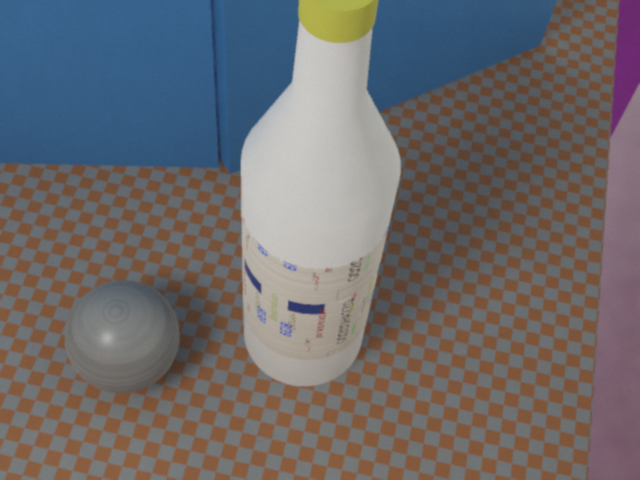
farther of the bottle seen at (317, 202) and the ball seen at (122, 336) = the ball
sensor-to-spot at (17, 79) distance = 59.1 centimetres
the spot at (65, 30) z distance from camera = 55.5 centimetres
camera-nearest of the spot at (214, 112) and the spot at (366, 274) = the spot at (366, 274)
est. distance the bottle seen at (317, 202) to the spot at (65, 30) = 22.1 centimetres
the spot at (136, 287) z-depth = 55.7 centimetres
